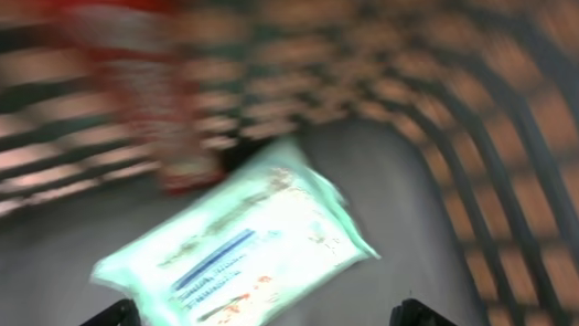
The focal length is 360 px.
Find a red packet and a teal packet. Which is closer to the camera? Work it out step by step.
Red packet: at (114, 23), depth: about 8.6 cm
Teal packet: at (227, 263), depth: about 18.0 cm
Compare the depths: 8.6 < 18.0
Answer: red packet
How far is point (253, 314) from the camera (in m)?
0.179
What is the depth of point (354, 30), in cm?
13.3
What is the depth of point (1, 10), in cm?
7.2
